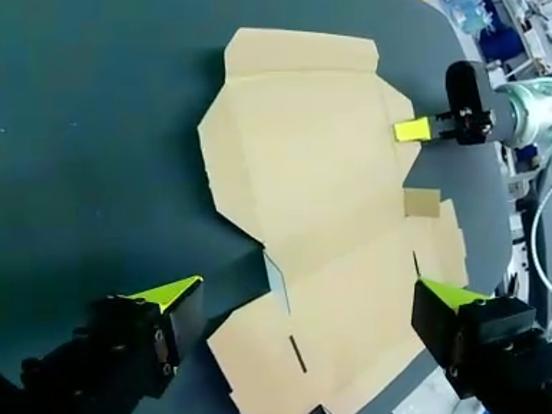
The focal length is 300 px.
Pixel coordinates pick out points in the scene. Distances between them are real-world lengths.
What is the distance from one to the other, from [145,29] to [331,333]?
325 mm

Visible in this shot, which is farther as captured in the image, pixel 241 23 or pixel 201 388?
pixel 241 23

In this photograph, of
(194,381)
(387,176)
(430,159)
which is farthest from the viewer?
(430,159)

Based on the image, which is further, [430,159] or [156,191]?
[430,159]

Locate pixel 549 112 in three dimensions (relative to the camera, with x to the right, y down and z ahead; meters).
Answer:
(0.406, -0.130, 0.296)

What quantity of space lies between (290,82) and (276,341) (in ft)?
0.79

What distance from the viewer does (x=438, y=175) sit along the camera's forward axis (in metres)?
0.41

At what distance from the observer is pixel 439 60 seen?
1.603 ft

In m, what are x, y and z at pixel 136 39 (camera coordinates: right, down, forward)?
(-0.121, -0.135, 0.206)

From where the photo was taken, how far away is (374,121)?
33.8cm

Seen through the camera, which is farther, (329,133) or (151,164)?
(329,133)

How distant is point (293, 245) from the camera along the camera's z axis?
26.3cm

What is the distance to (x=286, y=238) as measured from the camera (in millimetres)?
259

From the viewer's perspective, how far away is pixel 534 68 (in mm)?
2629

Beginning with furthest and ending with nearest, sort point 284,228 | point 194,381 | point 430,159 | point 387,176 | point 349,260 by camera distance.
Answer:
point 430,159, point 387,176, point 349,260, point 284,228, point 194,381

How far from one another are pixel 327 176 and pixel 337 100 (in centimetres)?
8.9

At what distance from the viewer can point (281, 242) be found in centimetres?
25.7

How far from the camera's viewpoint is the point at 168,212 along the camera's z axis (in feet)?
0.70

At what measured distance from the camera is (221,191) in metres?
0.23

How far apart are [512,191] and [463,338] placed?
2420 millimetres

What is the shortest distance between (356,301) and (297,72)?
24.2cm

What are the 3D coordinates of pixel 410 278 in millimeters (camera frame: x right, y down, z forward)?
(164, 93, 344)

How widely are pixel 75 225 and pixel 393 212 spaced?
32.1cm
